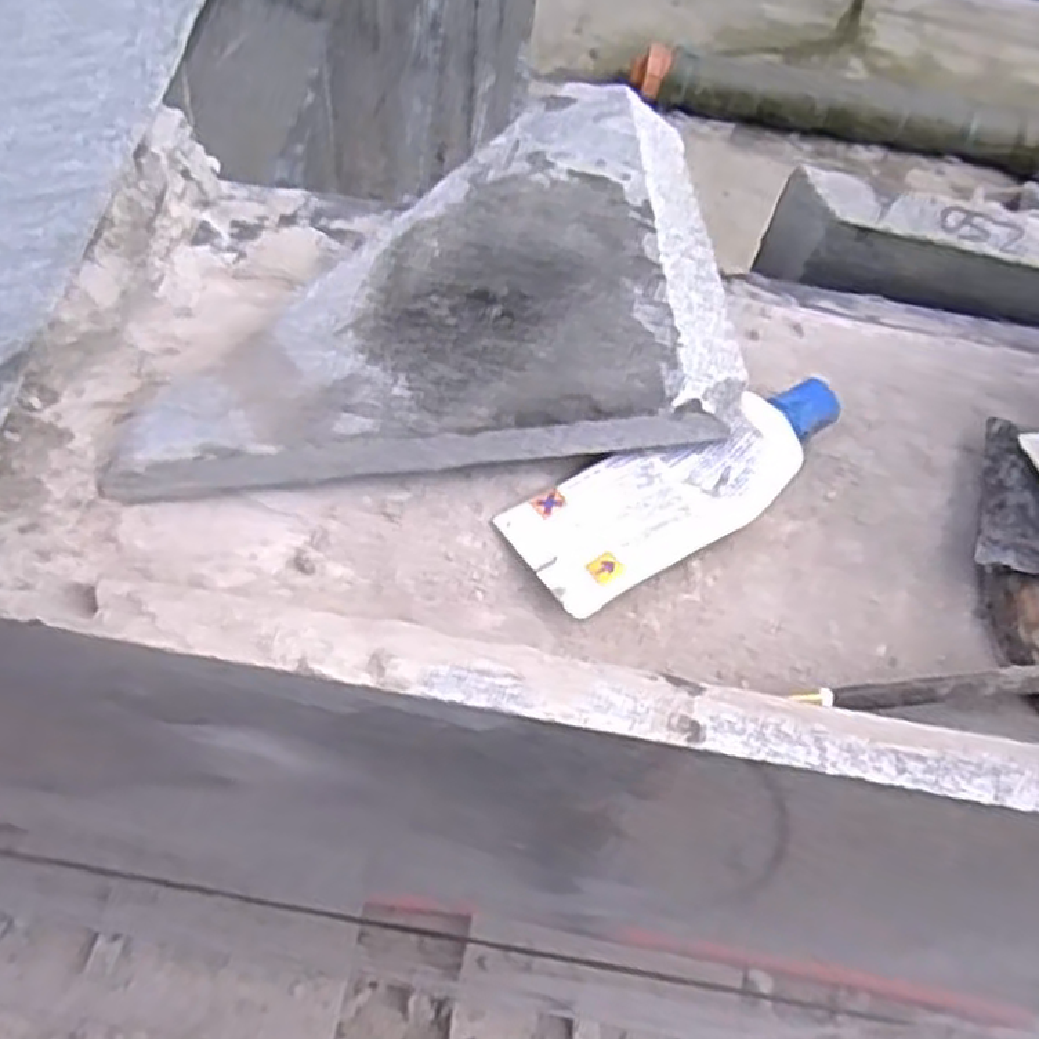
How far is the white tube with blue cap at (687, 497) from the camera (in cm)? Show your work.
Opposite edges: (527, 565), (840, 403)
Actual span: about 10.8 cm
Span in pixels = sqrt((840 - 527)^2 + (565 - 403)^2) = 352 px
Focal length: about 1080 px
Depth = focal length * actual span / span in pixels = 1080 * 10.8 / 352 = 33.1 cm
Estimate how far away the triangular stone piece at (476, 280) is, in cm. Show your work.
Opposite edges: (118, 446), (748, 379)
Actual span: about 20.4 cm
Span in pixels = sqrt((748 - 118)^2 + (446 - 379)^2) = 634 px
Depth = focal length * actual span / span in pixels = 1080 * 20.4 / 634 = 34.8 cm
